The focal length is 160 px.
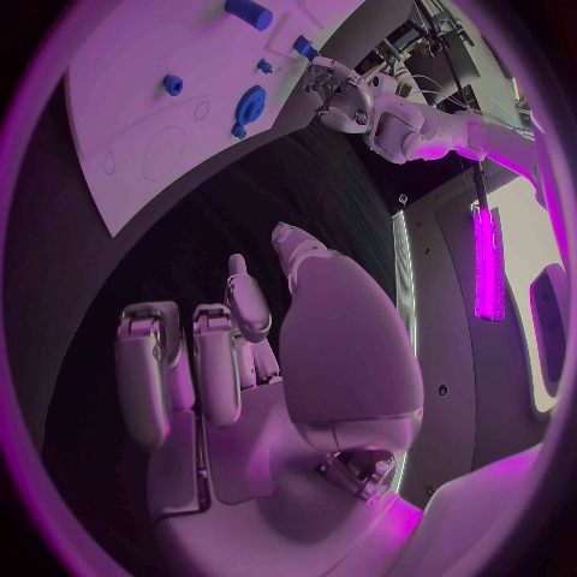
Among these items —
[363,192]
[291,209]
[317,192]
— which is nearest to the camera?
[291,209]

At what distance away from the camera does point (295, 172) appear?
3.120ft

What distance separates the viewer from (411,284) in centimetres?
156.2

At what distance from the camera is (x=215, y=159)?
0.28 meters

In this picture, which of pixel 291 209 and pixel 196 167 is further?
pixel 291 209

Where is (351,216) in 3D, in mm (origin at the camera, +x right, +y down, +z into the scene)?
(610, -516, 1341)

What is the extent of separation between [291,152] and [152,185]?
3.592 feet

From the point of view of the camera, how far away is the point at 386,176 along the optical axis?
2.24 metres

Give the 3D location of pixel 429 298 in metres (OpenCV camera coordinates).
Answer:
(1.515, 0.088, 1.284)

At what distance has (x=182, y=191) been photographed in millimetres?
252

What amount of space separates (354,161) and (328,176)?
1157 millimetres

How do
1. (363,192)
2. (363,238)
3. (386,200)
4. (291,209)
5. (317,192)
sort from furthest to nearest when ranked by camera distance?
(386,200)
(363,192)
(363,238)
(317,192)
(291,209)

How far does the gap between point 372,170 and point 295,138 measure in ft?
6.54

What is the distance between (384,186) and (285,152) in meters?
2.35

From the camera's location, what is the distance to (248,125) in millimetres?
256

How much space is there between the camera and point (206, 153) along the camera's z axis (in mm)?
216

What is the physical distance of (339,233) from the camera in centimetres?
111.7

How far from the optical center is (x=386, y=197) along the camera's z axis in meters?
2.40

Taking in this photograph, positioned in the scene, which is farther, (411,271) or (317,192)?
(411,271)

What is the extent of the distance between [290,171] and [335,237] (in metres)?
0.47

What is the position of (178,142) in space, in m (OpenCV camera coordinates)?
(-0.131, -0.145, 0.145)

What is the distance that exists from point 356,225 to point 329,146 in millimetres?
863

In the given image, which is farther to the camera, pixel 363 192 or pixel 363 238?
pixel 363 192
